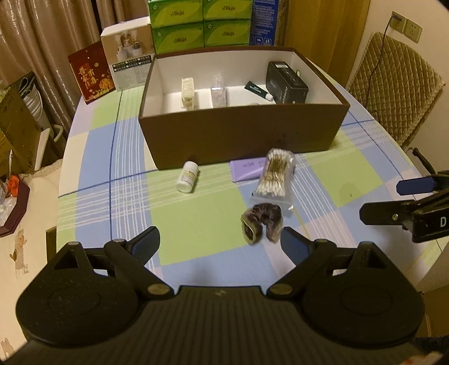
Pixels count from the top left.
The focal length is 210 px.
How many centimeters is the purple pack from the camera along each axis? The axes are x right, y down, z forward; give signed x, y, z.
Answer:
(4.6, -1.8, 35.2)
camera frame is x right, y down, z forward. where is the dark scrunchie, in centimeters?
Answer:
(5.9, 6.0, 28.2)
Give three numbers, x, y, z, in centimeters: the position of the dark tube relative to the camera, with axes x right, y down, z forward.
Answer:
(9.2, -22.0, 48.0)
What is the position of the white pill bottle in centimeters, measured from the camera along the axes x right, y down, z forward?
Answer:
(-5.0, -0.3, 32.6)
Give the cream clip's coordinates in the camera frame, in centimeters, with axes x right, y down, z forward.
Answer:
(-6.7, -18.3, 41.9)
